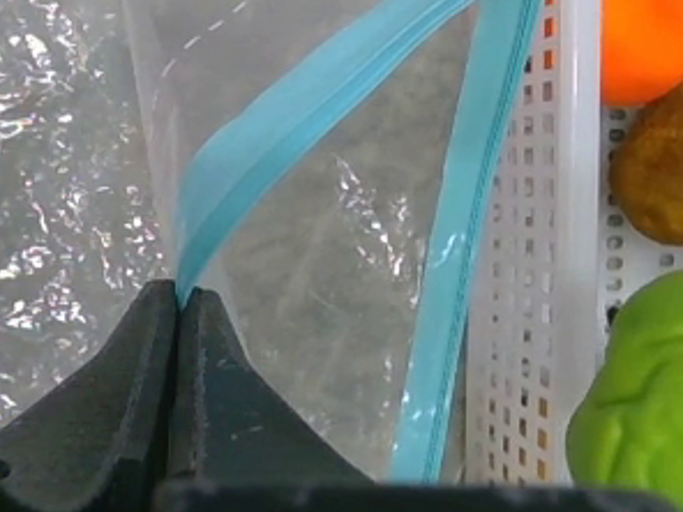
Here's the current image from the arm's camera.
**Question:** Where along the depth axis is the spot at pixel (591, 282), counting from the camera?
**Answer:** 11.0 inches

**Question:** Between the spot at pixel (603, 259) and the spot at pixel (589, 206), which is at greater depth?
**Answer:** the spot at pixel (603, 259)

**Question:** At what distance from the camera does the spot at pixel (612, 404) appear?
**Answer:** 7.7 inches

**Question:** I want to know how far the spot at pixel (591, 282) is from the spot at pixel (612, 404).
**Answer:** 3.5 inches

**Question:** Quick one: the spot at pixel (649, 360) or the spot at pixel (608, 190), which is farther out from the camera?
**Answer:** the spot at pixel (608, 190)

